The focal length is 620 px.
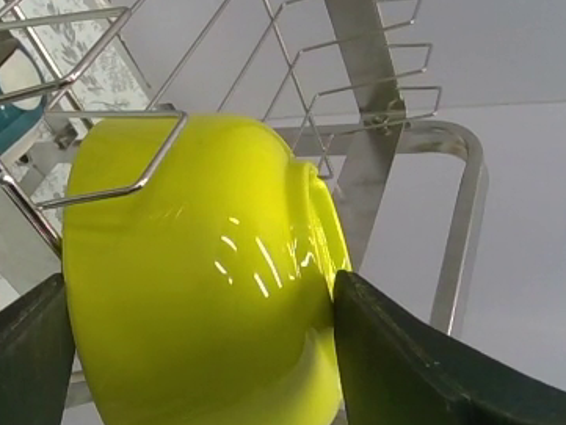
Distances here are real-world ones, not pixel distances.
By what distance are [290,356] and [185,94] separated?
2.171ft

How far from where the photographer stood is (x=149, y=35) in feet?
2.31

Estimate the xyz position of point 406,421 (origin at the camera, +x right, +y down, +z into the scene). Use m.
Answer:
(0.019, 0.032, 0.097)

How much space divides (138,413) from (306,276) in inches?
1.82

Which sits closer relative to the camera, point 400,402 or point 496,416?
point 496,416

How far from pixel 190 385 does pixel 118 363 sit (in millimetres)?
16

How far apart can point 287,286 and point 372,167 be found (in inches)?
9.72

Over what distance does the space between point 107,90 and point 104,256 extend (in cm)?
57.4

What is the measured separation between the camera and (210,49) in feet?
2.27

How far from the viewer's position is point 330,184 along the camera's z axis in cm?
37.0

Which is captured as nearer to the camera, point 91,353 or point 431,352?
point 431,352

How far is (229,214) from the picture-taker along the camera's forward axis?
5.19 inches

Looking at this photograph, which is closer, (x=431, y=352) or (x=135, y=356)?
(x=431, y=352)

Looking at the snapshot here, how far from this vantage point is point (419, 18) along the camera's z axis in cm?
57.9

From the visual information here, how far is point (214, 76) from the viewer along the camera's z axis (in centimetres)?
72.1

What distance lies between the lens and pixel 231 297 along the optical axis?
0.13 m

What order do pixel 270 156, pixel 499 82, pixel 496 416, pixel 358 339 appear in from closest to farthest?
pixel 496 416 → pixel 358 339 → pixel 270 156 → pixel 499 82

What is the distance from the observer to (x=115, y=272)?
0.13m

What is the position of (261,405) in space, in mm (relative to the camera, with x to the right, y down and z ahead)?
(-5, 41, 132)

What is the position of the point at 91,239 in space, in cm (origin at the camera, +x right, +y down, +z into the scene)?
(-4.2, 0.6, 13.1)

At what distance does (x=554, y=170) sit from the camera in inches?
21.72

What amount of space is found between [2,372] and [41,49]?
1.790ft

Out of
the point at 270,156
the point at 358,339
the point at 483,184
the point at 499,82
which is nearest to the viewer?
the point at 358,339
